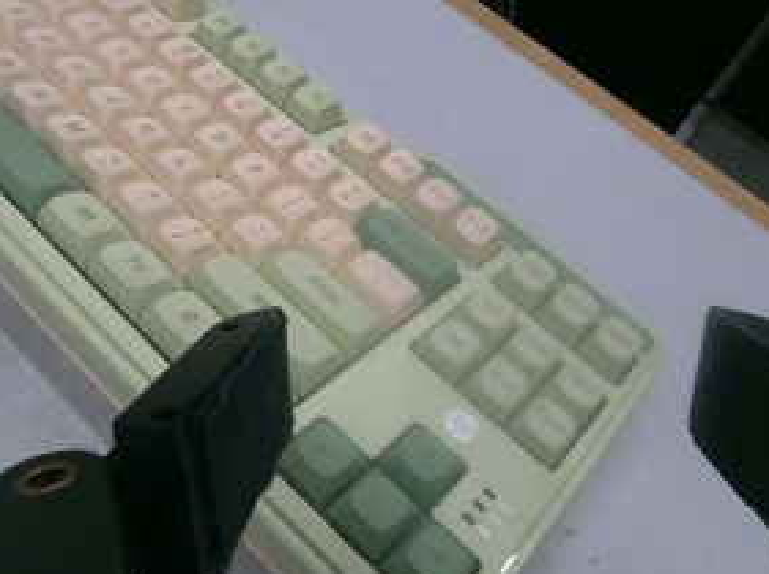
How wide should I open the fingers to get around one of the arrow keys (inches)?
Maybe 0.7 inches.

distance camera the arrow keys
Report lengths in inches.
It's 5.8 inches away.

